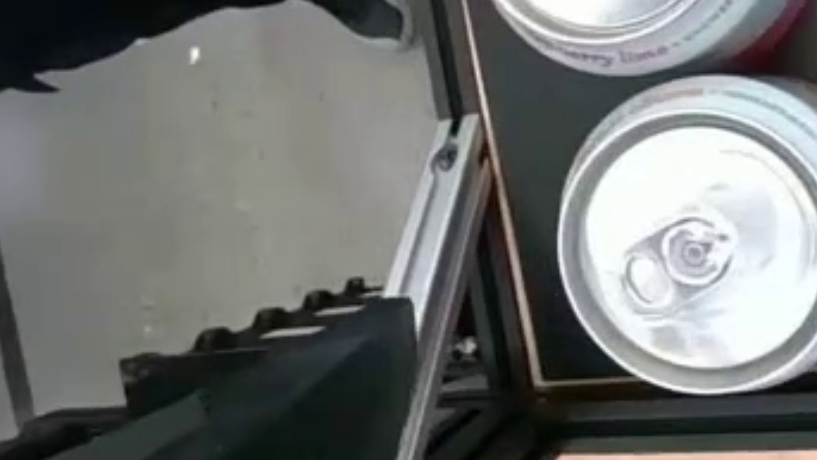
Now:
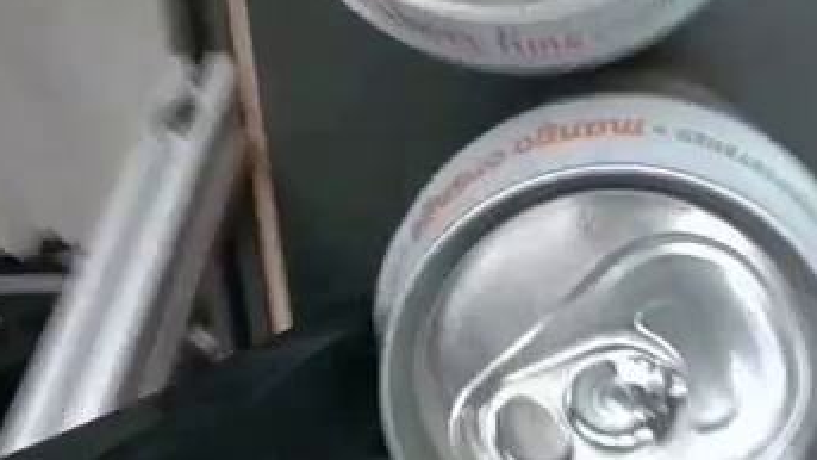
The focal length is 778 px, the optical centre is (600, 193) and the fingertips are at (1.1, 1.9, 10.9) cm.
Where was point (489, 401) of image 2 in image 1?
[619, 261]
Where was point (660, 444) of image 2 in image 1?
[726, 282]
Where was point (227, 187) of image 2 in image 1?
[479, 201]
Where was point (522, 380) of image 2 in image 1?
[637, 245]
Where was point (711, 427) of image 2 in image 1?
[756, 269]
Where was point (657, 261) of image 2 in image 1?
[713, 168]
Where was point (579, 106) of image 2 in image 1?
[670, 85]
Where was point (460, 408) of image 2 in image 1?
[604, 268]
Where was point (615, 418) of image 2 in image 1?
[696, 264]
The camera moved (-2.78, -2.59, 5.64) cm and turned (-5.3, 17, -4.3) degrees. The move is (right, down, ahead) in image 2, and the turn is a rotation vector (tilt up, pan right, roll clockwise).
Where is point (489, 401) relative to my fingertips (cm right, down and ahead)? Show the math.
Match in image 1: (619, 261)
Lens distortion: small
Corrected for the turn = (619, 261) rotated by (5.3, -17, 4.3) degrees = (381, 182)
Disparity in y = 182 - 401 = -219 px
Pixels from centre = 182 - 193 = -11 px
Depth = (focal length · move down - pixels from centre · move ahead) / disparity = (778 · (-2.59) - (-11) · 5.64) / (-219) = (-2015.02 - (-62.04)) / (-219) = -1952.98 / (-219) = 8.9 cm
Right of the camera = (x - centre x) · depth / focal length = (489 - 600) · 8.9 / 778 = -1.3 cm
Down from the camera = (y - centre y) · depth / focal length = (401 - 193) · 8.9 / 778 = 2.4 cm
Offset = (right, down, depth) - fingertips = (-1.3, 2.4, 8.9) - (1.1, 1.9, 10.9) = (-2.4, 0.5, -2.0) cm
Would the fingertips close on that exact spot? maybe
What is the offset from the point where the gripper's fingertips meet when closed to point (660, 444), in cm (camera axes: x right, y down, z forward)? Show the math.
Match in image 1: (726, 282)
Lens distortion: small
Corrected for the turn = (726, 282) rotated by (5.3, -17, 4.3) degrees = (489, 209)
Disparity in y = 209 - 444 = -235 px
Pixels from centre = 209 - 193 = 16 px
Depth = (focal length · move down - pixels from centre · move ahead) / disparity = (778 · (-2.59) - 16 · 5.64) / (-235) = (-2015.02 - 90.24) / (-235) = -2105.26 / (-235) = 9.0 cm
Right of the camera = (x - centre x) · depth / focal length = (660 - 600) · 9.0 / 778 = 0.7 cm
Down from the camera = (y - centre y) · depth / focal length = (444 - 193) · 9.0 / 778 = 2.9 cm
Offset = (right, down, depth) - fingertips = (0.7, 2.9, 9.0) - (1.1, 1.9, 10.9) = (-0.4, 1.0, -1.9) cm
Would the fingertips close on that exact spot? yes
